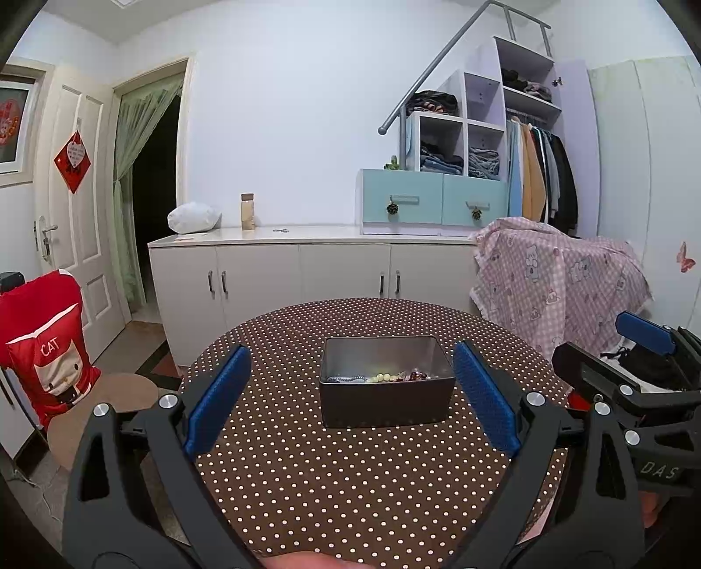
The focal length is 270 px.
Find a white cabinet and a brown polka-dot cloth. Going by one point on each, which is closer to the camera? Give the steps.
White cabinet: at (307, 272), depth: about 110.5 cm
Brown polka-dot cloth: at (351, 490), depth: about 18.1 cm
Depths: 18.1 < 110.5
Answer: brown polka-dot cloth
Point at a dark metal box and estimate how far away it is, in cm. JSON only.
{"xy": [386, 405], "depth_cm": 24.9}
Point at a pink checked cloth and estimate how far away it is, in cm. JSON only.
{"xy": [565, 280], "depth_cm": 68.4}
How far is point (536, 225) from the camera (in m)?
1.049
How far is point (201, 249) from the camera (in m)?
1.052
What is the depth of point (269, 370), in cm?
35.8
